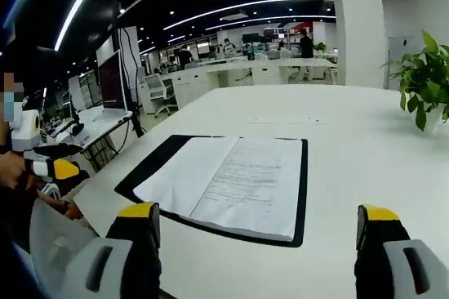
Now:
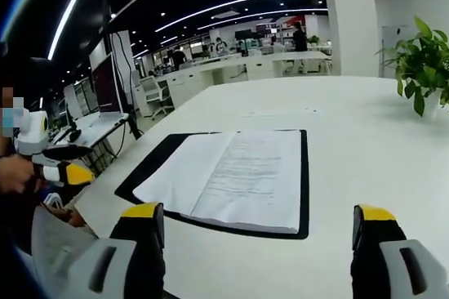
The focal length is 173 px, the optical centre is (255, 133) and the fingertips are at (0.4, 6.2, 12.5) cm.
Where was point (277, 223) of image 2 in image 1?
[273, 231]
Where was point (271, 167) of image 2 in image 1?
[271, 175]
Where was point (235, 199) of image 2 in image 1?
[234, 205]
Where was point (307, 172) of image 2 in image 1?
[305, 182]
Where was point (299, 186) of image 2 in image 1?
[296, 195]
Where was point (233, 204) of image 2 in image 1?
[232, 209]
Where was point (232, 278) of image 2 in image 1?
[227, 281]
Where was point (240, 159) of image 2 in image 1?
[241, 165]
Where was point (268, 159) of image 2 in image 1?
[269, 167]
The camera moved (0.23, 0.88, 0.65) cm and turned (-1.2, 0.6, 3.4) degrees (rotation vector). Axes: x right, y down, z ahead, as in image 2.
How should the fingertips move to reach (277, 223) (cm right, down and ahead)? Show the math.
Same point in image 1: (273, 231)
Lens distortion: too large to triangulate
Estimated depth ≈ 23.1 cm
Right of the camera ≈ 3.3 cm
Down from the camera ≈ 13.5 cm
Offset = (right, down, depth) − fingertips = (3.3, 13.5, 23.1) − (0.4, 6.2, 12.5) = (2.9, 7.3, 10.6) cm
Between the fingers? no
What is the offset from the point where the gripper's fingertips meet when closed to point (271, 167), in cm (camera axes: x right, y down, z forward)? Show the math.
Same point in image 1: (271, 175)
Lens distortion: small
Corrected for the turn = (271, 175) rotated by (1.2, -0.6, -3.4) degrees = (271, 170)
Parallax in y = 170 − 167 = 3 px, too small to triangulate
Estimated depth ≈ 34.9 cm
Right of the camera = (x − centre x) × depth / focal length = (271 − 255) × 34.9 / 173 = 3.2 cm
Down from the camera = (y − centre y) × depth / focal length = (167 − 133) × 34.9 / 173 = 6.9 cm
Offset = (right, down, depth) − fingertips = (3.2, 6.9, 34.9) − (0.4, 6.2, 12.5) = (2.8, 0.7, 22.4) cm
Between the fingers? no
